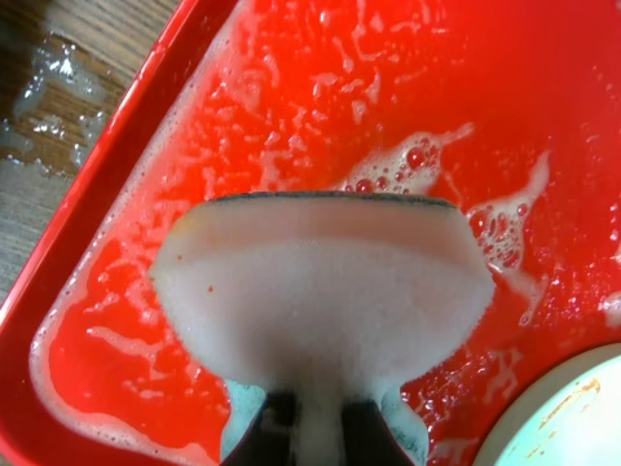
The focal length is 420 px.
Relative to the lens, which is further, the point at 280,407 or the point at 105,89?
the point at 105,89

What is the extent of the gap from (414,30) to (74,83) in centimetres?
12.2

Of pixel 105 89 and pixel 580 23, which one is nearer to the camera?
pixel 105 89

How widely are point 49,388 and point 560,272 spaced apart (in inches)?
9.24

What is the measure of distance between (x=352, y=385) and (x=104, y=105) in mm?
125

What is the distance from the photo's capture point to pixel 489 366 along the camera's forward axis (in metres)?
0.213

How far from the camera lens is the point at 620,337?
23.0 cm

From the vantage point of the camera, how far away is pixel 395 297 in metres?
0.077

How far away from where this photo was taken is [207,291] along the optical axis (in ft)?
0.255

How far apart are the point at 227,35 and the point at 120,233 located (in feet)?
0.259

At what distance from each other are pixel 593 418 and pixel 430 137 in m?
0.198

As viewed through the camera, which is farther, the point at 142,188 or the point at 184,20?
the point at 142,188

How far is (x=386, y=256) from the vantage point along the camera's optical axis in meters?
0.075

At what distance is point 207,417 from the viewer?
0.182m

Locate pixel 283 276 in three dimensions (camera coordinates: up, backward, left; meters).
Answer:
(-0.008, -0.075, 0.005)

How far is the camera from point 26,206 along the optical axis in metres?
0.146

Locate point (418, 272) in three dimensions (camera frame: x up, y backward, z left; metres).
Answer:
(-0.007, -0.077, -0.020)

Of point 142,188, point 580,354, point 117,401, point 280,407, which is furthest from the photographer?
point 580,354

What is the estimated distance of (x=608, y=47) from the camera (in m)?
0.180

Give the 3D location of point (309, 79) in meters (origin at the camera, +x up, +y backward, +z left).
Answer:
(0.056, -0.154, 0.000)

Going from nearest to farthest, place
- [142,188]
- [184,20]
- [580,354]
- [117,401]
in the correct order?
[184,20] < [142,188] < [117,401] < [580,354]

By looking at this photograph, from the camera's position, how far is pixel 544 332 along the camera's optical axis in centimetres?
21.5

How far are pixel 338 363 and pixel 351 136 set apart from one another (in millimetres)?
108
